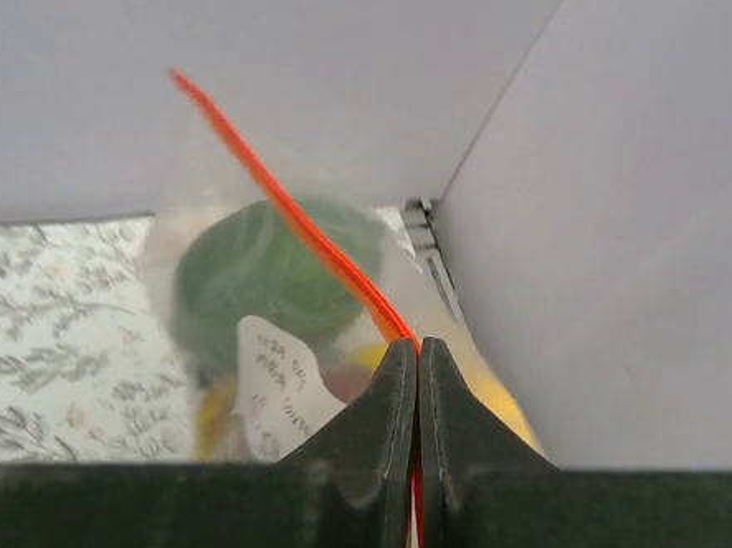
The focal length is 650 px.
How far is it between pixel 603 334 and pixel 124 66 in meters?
0.44

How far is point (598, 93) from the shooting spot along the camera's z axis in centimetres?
52.7

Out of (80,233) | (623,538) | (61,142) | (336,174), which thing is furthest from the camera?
(336,174)

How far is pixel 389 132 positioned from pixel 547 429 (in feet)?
1.08

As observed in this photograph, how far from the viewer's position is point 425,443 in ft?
0.29

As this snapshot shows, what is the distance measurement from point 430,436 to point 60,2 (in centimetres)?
46.5

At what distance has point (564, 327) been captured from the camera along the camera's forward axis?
0.58 metres

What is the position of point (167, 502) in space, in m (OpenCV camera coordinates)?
(-0.010, 0.012, 0.034)

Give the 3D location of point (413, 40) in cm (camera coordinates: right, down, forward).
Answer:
(4.2, -20.2, 55.7)

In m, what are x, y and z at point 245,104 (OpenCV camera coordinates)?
(-0.102, -0.145, 0.567)

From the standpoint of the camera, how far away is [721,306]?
43.5 centimetres

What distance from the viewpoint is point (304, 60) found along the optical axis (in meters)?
0.54

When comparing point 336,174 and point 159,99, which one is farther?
point 336,174

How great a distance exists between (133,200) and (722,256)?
1.661ft

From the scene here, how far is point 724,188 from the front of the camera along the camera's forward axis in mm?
428

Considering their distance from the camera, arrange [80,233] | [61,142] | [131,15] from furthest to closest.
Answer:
1. [80,233]
2. [61,142]
3. [131,15]

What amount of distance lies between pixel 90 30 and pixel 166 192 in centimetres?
18.3

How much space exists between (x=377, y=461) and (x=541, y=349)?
0.56 metres

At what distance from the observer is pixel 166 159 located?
0.59 m

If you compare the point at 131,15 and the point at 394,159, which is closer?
the point at 131,15

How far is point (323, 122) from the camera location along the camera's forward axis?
0.61m

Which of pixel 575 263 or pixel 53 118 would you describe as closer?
pixel 53 118

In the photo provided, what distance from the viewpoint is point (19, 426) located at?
0.49 m
